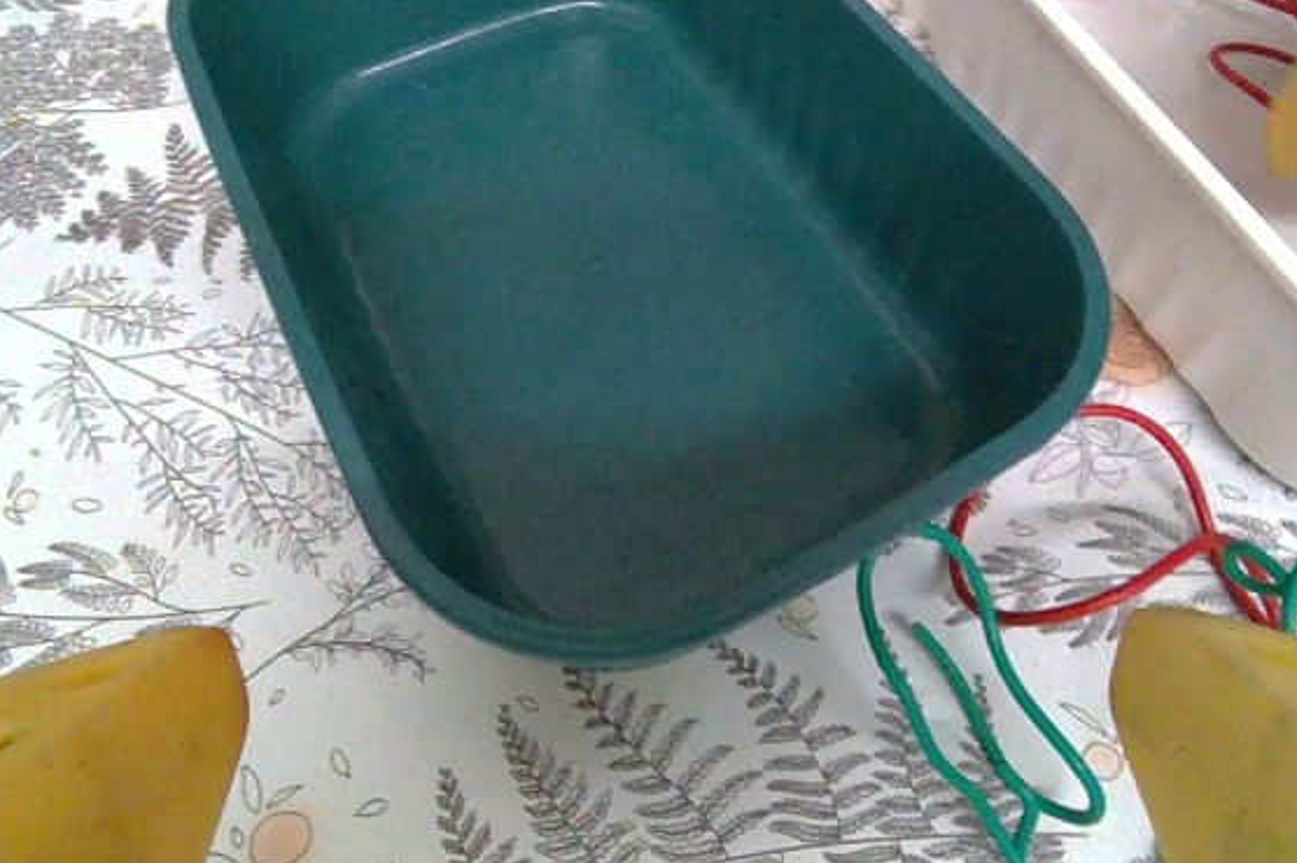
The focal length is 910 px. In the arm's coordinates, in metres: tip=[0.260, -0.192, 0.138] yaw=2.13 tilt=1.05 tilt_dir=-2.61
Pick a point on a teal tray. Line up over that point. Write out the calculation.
Teal tray: pixel (668, 295)
Where the gripper would land: (651, 811)
Error right in the picture ≈ 0.005 m
Error up in the picture ≈ 0.132 m
Picture right, in the arm's axes = (cos(yaw), sin(yaw)) = (cos(2.13), sin(2.13)) = (-0.531, 0.848)
Picture up, in the arm's axes = (-sin(yaw), cos(yaw)) = (-0.848, -0.531)
Move = error right × picture right + error up × picture up = 0.005 × (-0.531, 0.848) + 0.132 × (-0.848, -0.531) = (-0.115, -0.066) m
Target = tip + move = (0.260, -0.192) + (-0.115, -0.066) = (0.145, -0.258) m
Distance to move = √((-0.115)² + (-0.066)²) = 0.133 m
Lined up to begin with (within 0.02 m)? 0.133 ≥ 0.02, so no
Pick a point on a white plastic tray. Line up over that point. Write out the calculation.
White plastic tray: pixel (1228, 260)
Where the gripper would land: (651, 811)
Error right in the picture ≈ 0.133 m
Error up in the picture ≈ 0.107 m
Picture right, in the arm's axes = (cos(yaw), sin(yaw)) = (cos(2.13), sin(2.13)) = (-0.531, 0.848)
Picture up, in the arm's axes = (-sin(yaw), cos(yaw)) = (-0.848, -0.531)
Move = error right × picture right + error up × picture up = 0.133 × (-0.531, 0.848) + 0.107 × (-0.848, -0.531) = (-0.161, 0.056) m
Target = tip + move = (0.260, -0.192) + (-0.161, 0.056) = (0.099, -0.136) m
Distance to move = √((-0.161)² + 0.056²) = 0.170 m
Lined up to begin with (within 0.02 m)? 0.170 ≥ 0.02, so no
